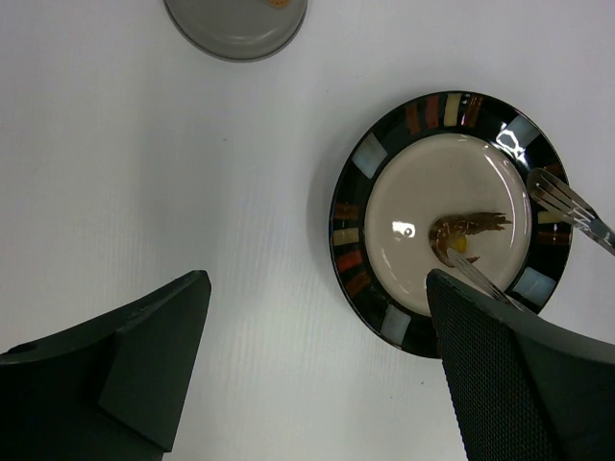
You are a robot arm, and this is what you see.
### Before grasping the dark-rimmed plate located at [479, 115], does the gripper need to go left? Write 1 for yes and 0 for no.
0

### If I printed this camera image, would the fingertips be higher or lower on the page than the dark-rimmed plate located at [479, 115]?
lower

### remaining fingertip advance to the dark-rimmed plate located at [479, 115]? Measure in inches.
7.6 in

